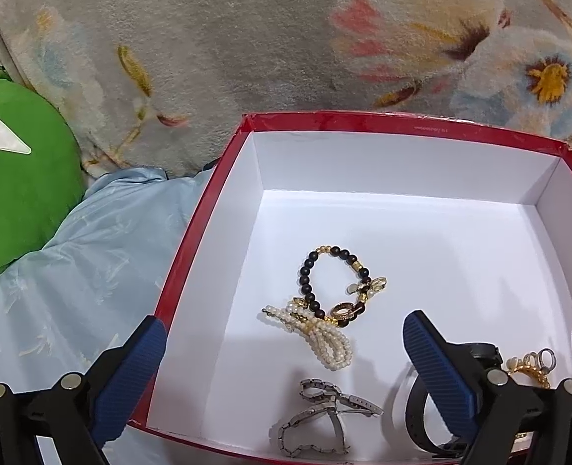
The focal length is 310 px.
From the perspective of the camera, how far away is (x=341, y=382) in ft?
0.616

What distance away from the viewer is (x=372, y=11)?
21.8 cm

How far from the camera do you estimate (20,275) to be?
0.932 feet

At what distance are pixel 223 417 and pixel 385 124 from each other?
0.843ft

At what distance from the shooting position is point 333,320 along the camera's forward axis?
0.213 meters

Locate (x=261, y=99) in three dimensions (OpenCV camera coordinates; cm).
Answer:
(-2.6, -14.7, 31.7)

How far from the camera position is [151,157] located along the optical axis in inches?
15.14

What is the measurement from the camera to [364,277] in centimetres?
23.5

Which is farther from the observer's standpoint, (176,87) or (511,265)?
(176,87)

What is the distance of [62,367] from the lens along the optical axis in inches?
7.81

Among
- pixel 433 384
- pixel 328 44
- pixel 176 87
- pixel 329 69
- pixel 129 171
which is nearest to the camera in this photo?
pixel 433 384

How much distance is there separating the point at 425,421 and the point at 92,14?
18.71 inches

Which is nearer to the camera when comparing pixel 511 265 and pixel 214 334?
pixel 214 334

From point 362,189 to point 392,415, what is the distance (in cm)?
20.7

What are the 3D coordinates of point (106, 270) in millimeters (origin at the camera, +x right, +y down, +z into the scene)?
(-184, 39, 276)

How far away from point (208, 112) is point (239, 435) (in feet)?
1.057

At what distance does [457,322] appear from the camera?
203mm
